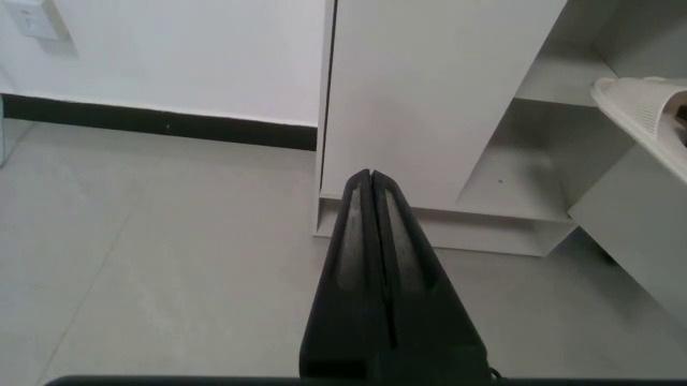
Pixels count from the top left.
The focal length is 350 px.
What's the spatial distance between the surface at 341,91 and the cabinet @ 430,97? 12.6 centimeters
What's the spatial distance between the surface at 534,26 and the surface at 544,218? 41.0 centimeters
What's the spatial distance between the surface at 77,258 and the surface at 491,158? 87.7 centimeters
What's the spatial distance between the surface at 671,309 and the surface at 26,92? 137.8 centimeters
